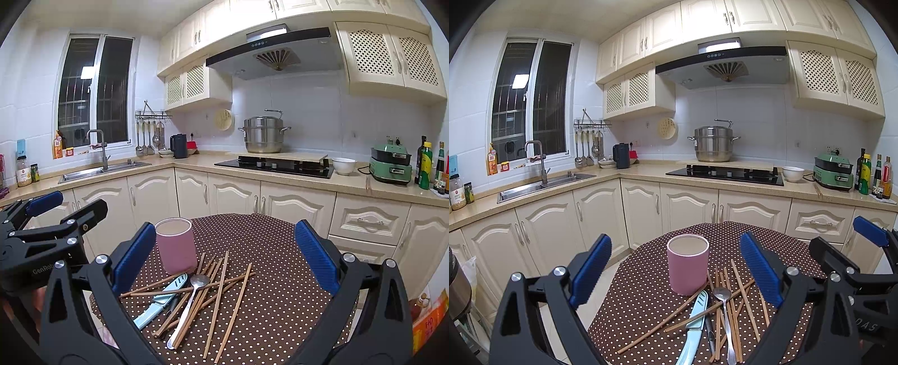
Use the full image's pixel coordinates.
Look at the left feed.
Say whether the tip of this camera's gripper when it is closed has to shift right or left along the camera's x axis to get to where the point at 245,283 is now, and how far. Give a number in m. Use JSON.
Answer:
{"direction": "right", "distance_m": 0.038}

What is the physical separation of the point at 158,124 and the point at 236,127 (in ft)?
2.820

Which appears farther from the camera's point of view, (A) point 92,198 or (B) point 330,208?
(A) point 92,198

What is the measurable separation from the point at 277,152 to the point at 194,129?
1.177 metres

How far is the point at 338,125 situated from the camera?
1005 mm

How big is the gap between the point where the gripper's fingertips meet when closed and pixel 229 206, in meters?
0.948

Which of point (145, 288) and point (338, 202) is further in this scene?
point (338, 202)

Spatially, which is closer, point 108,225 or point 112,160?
point 108,225

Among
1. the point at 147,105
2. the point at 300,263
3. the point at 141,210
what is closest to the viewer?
the point at 300,263

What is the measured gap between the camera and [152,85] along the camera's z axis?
5.322ft

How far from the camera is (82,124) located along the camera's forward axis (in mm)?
1209

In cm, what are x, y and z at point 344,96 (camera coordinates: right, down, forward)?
(83.6, -54.1, 92.2)

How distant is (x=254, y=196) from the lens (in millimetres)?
934

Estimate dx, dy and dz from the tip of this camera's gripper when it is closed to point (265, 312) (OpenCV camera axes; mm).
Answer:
(66, 194, 83)

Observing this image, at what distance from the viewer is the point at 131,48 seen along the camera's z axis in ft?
4.492

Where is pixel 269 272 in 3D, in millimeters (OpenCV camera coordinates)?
(94, 208, 312)

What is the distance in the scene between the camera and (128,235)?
1094 millimetres

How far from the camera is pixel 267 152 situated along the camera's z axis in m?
1.087

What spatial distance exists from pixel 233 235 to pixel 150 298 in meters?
0.291

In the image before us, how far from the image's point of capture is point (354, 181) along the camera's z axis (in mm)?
644

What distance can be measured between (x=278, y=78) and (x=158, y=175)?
1.231 metres

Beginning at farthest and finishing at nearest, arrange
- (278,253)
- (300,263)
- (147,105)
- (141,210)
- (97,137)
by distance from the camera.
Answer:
(147,105)
(97,137)
(141,210)
(278,253)
(300,263)

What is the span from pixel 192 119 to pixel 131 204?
122.0 centimetres

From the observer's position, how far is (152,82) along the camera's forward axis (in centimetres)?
161.8

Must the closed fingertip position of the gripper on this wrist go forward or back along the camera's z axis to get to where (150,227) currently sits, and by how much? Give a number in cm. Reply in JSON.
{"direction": "back", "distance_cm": 2.6}

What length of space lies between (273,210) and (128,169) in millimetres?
1005

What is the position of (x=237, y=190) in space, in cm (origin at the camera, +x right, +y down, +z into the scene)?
(7.1, 10.0, 100.2)
